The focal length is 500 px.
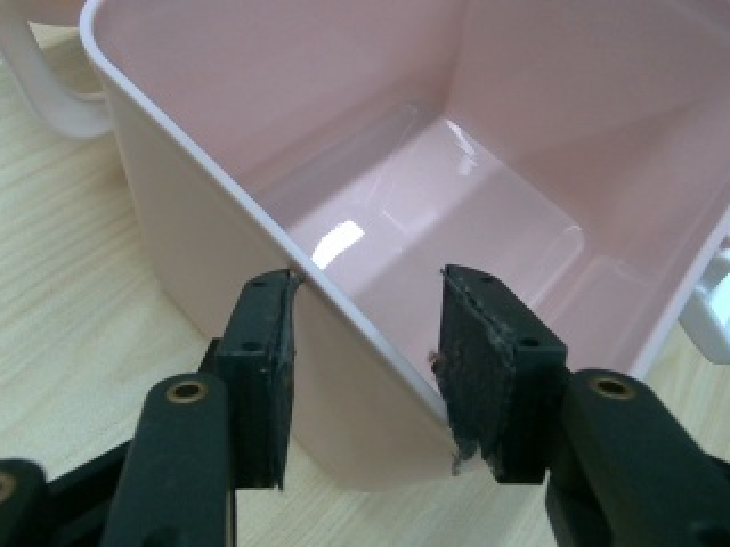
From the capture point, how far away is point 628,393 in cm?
7.1

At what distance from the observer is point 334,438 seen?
0.168m

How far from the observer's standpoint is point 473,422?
8.6 cm

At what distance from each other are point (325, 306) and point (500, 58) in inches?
8.61

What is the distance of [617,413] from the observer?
0.216 feet

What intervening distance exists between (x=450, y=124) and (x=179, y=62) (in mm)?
182

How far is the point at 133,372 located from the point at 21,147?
0.137m

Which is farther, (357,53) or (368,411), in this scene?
(357,53)

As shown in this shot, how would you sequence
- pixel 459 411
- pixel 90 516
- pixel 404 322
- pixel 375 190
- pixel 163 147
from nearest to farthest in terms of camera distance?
1. pixel 90 516
2. pixel 459 411
3. pixel 163 147
4. pixel 404 322
5. pixel 375 190

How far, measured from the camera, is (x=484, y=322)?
82mm

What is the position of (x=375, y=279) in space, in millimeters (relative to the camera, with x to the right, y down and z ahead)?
(5, 3, 248)

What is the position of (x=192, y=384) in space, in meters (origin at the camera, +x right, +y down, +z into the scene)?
(-0.024, 0.016, 0.068)

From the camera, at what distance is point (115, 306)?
8.37 inches

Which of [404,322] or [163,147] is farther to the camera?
[404,322]

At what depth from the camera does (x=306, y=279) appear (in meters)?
0.099

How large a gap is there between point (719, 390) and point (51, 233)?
347 millimetres

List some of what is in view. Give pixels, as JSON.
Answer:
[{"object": "box", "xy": [222, 249]}]

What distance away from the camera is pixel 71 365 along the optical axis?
0.643 feet
